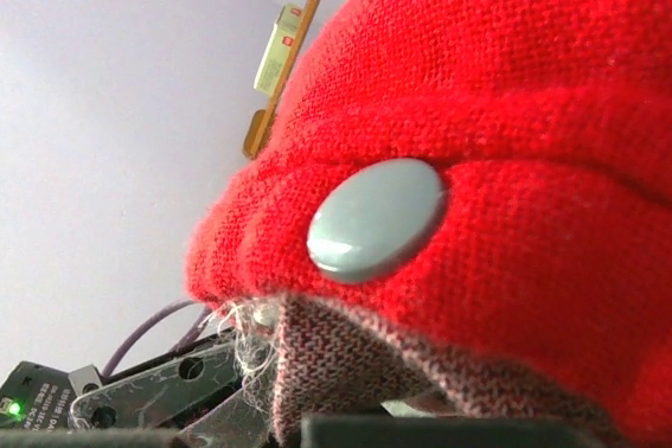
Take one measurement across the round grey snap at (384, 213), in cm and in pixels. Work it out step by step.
Actual span ≈ 1.9 cm
Edges: (316, 267), (438, 172)
Apparent span = √((438 - 316)² + (267 - 172)²) = 155 px
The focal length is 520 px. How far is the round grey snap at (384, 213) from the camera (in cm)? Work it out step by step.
Depth = focal length × actual span / apparent span = 520 × 1.9 / 155 = 6.4 cm
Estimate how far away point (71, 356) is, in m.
0.77
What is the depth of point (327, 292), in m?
0.07
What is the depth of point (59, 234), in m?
0.78
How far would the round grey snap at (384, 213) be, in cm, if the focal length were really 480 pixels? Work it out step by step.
Depth = focal length × actual span / apparent span = 480 × 1.9 / 155 = 5.9 cm
